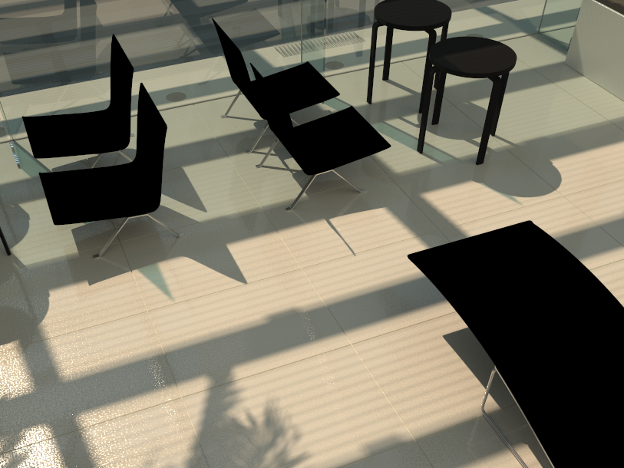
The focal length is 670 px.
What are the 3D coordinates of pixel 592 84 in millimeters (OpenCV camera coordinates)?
(2761, -1429, 7150)

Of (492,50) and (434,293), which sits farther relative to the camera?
(492,50)

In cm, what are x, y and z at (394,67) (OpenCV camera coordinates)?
(84, -167, 745)

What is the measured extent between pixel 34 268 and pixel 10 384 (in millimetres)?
1120

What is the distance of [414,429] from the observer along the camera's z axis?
12.2 feet

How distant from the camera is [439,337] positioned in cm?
431

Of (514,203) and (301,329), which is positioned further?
(514,203)

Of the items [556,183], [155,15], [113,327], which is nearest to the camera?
[113,327]

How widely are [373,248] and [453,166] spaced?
4.36 feet

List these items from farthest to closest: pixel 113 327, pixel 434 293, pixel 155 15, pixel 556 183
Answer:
1. pixel 155 15
2. pixel 556 183
3. pixel 434 293
4. pixel 113 327

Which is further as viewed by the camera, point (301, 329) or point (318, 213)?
point (318, 213)

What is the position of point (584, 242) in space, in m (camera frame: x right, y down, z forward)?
(2.01, 0.07, 5.12)

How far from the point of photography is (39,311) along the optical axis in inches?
176

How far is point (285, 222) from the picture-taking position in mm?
5288

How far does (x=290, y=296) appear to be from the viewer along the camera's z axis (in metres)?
4.62

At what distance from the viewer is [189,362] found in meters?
4.11

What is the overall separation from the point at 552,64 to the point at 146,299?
511 cm

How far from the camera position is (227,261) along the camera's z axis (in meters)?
4.91

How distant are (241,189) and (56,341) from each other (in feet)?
6.73

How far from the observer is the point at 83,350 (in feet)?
13.7

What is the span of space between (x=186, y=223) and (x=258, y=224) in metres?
0.55

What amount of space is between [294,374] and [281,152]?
259 centimetres

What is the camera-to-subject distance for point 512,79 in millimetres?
7227
